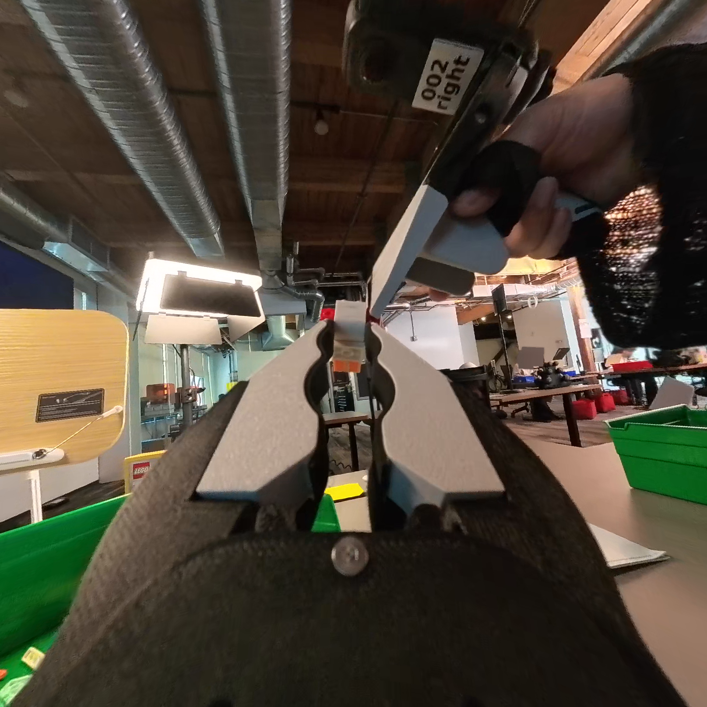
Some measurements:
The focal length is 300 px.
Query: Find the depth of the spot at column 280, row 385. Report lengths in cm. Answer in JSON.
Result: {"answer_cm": 9.3}
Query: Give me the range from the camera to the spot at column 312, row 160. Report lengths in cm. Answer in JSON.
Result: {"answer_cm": 319.0}
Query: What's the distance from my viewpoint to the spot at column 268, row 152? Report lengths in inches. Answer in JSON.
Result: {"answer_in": 91.6}
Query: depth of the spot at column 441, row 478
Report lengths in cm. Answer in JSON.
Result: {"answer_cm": 6.6}
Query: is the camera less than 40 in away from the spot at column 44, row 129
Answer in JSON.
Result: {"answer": false}
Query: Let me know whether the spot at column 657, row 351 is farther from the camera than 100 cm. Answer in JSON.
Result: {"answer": true}
